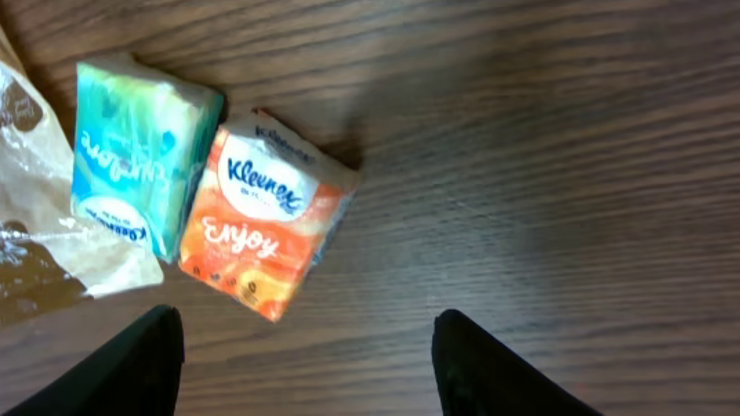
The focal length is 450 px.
> Dragging the mouse pointer from the teal packet at pixel x=147, y=118 to the orange packet at pixel x=276, y=190 in this image, which way would it move, right or left?
Right
> In standard pixel coordinates, does the orange packet at pixel x=276, y=190 have a larger x-coordinate than the teal packet at pixel x=147, y=118?
Yes
